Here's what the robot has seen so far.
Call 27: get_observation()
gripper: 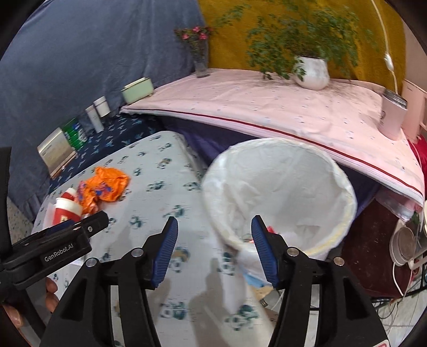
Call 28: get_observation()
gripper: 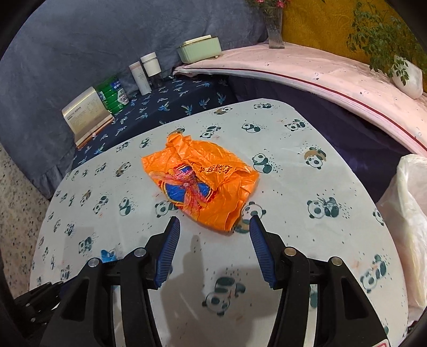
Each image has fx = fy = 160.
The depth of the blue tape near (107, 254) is 0.157 m.
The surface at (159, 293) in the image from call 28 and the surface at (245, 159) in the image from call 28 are 0.176 m apart.
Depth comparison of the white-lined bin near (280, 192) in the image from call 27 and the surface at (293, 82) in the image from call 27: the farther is the surface at (293, 82) in the image from call 27.
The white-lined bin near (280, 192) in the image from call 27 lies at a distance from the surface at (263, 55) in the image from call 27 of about 0.534 m.
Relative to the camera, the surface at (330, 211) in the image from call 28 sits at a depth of 0.130 m.
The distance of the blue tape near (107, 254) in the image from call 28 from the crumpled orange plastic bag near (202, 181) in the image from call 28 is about 0.151 m.
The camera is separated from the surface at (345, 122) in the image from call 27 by 0.306 m.
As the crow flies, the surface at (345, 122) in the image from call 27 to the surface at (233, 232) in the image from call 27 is 0.391 m.
